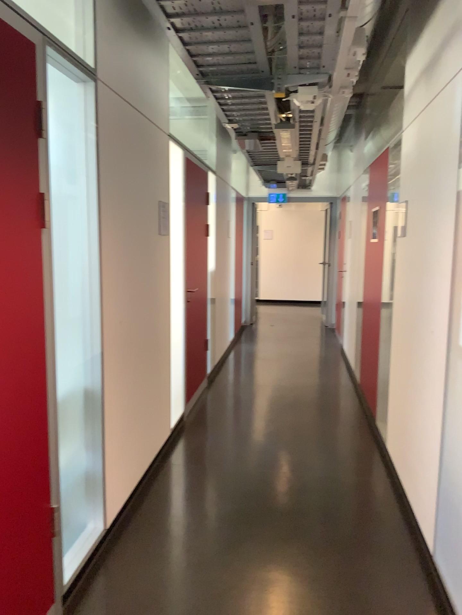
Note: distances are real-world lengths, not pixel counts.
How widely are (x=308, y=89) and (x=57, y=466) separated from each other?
2305 mm

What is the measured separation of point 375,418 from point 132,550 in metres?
2.14

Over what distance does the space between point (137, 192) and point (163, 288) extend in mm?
849

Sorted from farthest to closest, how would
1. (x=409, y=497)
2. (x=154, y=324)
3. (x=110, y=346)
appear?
(x=154, y=324), (x=409, y=497), (x=110, y=346)

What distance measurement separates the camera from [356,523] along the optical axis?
2648 mm

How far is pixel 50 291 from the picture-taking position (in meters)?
1.82

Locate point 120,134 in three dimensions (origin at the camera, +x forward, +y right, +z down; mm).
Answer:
(2500, -543, -834)

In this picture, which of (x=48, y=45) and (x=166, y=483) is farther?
(x=166, y=483)

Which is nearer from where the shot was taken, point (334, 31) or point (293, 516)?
point (334, 31)

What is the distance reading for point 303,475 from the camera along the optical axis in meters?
3.19

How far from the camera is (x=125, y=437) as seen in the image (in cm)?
270

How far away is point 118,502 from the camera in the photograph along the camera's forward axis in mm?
2609

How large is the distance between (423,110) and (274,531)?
7.38 ft

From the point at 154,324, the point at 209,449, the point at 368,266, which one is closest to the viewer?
the point at 154,324

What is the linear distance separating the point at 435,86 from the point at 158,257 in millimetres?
1844

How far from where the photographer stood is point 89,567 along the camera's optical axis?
2299 mm

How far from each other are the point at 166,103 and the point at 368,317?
7.38 feet

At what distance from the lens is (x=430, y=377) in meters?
2.25

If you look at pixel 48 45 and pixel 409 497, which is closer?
pixel 48 45

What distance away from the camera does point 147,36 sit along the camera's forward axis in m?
2.96

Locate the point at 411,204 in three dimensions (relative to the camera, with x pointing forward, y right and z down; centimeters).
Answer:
(279, 97, -55)

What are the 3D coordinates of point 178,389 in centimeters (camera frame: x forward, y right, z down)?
(396, -42, 64)

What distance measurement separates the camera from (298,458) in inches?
135
